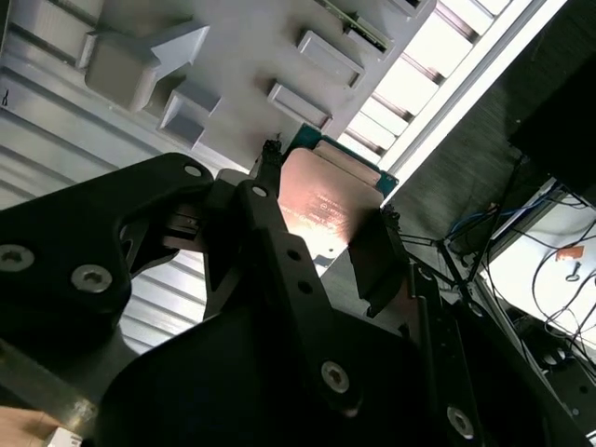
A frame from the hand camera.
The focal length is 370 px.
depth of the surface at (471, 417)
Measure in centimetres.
roughly 6.9 centimetres

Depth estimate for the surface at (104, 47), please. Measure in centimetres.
roughly 17.3 centimetres

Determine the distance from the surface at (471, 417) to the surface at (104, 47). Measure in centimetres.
roughly 20.1 centimetres

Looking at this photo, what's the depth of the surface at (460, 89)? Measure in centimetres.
roughly 32.4 centimetres

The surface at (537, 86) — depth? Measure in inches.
roughly 44.2 inches

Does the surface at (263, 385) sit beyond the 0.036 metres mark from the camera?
yes

